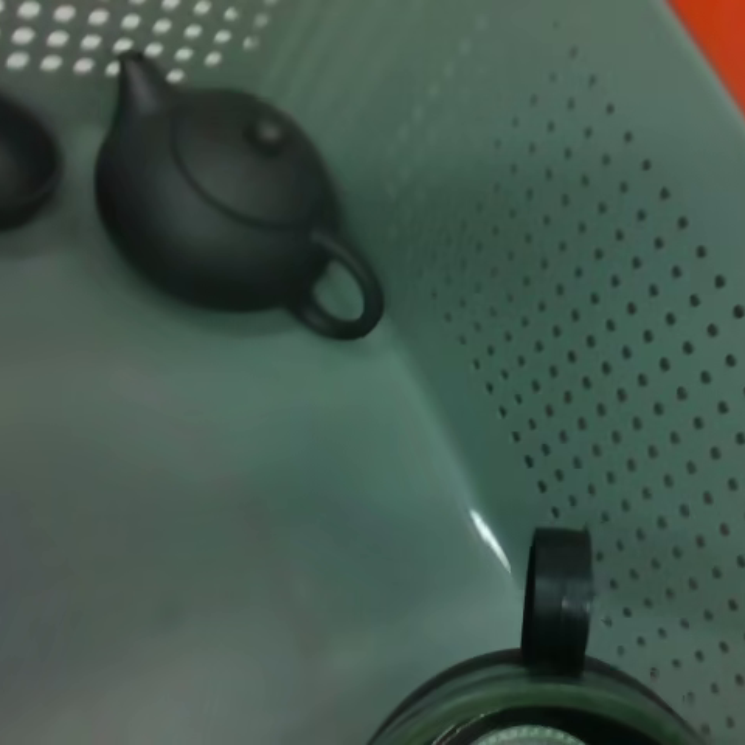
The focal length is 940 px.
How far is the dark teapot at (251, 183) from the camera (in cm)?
30.9
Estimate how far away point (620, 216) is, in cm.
28.2
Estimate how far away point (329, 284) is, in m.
0.347
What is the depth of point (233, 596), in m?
0.276
